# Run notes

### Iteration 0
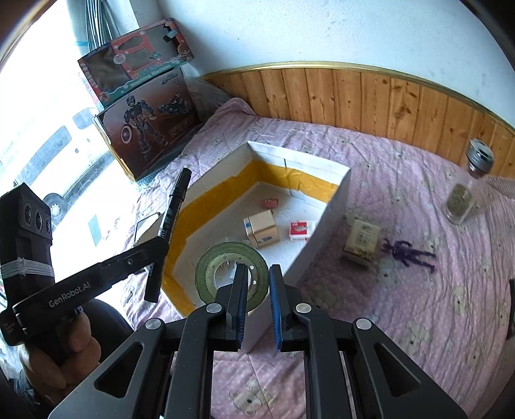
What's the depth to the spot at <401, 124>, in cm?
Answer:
42.7 centimetres
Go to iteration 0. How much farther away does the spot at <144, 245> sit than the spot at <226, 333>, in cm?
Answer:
7.5 centimetres
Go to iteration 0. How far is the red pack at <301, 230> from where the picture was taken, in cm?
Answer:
34.5 centimetres

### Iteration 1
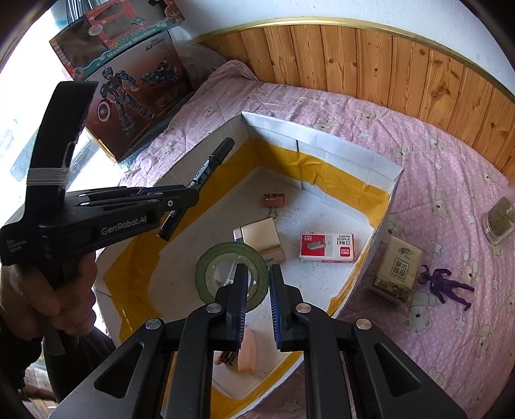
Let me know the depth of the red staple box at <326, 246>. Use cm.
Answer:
23.3 centimetres
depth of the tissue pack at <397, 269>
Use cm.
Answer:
18.6 centimetres
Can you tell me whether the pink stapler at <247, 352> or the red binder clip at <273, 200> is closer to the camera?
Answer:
The pink stapler

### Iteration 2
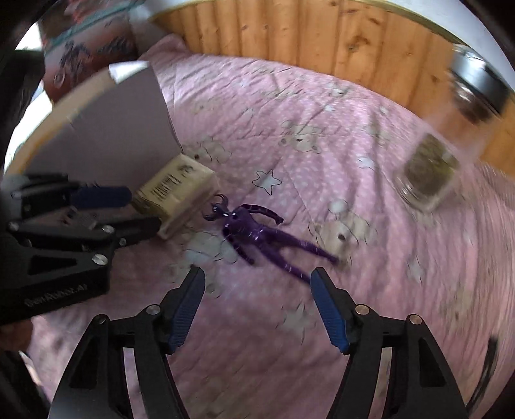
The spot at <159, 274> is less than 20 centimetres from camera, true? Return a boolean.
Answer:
True
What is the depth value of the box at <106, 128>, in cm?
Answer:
11.9 centimetres
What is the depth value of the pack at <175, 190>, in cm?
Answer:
14.9 centimetres
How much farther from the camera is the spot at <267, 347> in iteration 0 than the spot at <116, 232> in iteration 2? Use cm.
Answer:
15.7 centimetres
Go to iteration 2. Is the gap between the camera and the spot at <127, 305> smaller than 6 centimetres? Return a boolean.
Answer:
False
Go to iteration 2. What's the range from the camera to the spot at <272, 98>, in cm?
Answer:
26.1 centimetres
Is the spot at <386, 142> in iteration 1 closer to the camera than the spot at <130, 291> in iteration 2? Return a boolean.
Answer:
False
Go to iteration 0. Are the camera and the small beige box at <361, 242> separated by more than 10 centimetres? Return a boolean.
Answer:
True
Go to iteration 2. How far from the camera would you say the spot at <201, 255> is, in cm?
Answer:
14.6 centimetres
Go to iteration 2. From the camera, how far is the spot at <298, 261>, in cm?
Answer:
14.1 centimetres
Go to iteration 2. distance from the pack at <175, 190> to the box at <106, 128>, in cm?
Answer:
8.8 centimetres
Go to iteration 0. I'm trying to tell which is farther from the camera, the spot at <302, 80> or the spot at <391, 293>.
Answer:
The spot at <302, 80>
